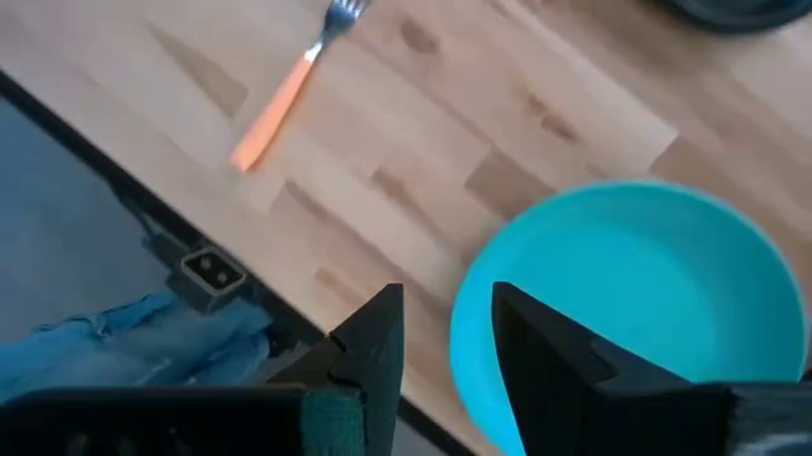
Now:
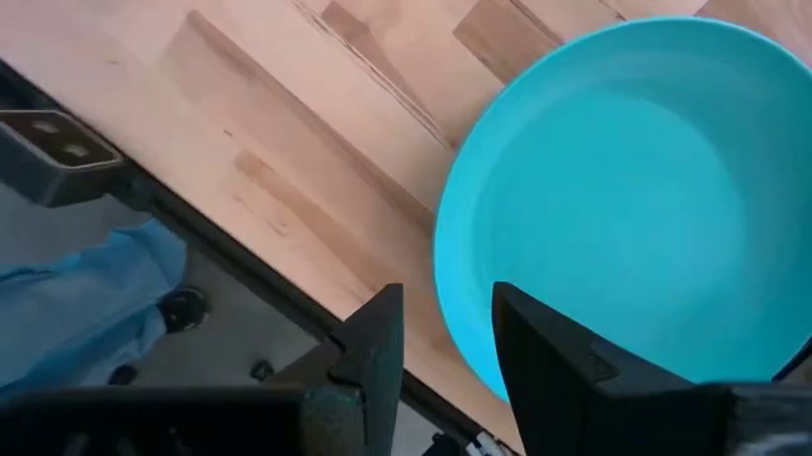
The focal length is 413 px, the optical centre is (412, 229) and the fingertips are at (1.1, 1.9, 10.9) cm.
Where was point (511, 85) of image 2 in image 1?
[514, 221]
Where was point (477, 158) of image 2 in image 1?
[487, 269]
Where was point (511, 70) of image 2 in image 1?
[512, 210]
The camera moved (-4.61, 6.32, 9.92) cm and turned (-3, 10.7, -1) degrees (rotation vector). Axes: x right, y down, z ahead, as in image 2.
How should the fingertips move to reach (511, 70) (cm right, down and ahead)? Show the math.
In image 1: (512, 210)
Lens distortion: small
With the camera's turn undone = (512, 210) rotated by (3, -10.7, 1) degrees = (434, 190)
Shift in y = 190 - 70 = 120 px
Pixels from centre = 190 - 229 = -39 px
Depth = (focal length * move down - pixels from centre * move ahead) / shift = (413 * 6.32 - (-39) * 9.92) / 120 = (2610.16 - (-386.88)) / 120 = 2997.04 / 120 = 25.0 cm
Right of the camera = (x - centre x) * depth / focal length = (511 - 412) * 25.0 / 413 = 6.0 cm
Down from the camera = (y - centre y) * depth / focal length = (70 - 229) * 25.0 / 413 = -9.6 cm
From the fingertips = (right, down, depth) - fingertips = (6.0, -9.6, 25.0) - (1.1, 1.9, 10.9) = (4.9, -11.5, 14.1) cm
Would closing now pinch that exact spot? no
